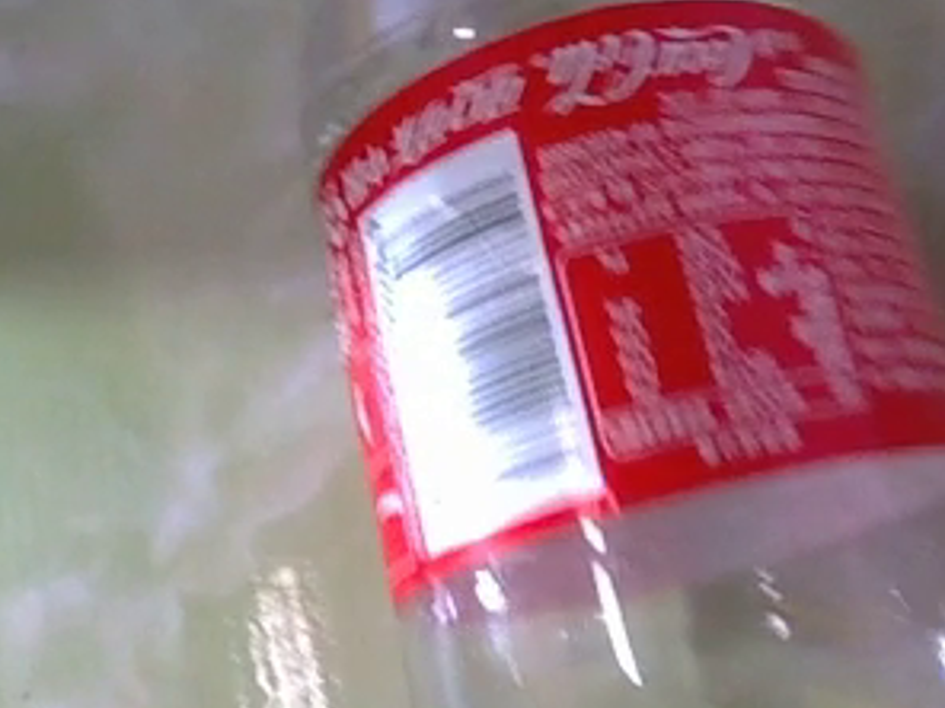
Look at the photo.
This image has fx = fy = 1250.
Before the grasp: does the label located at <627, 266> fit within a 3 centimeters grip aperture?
no
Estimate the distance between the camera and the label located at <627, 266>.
11.0 centimeters
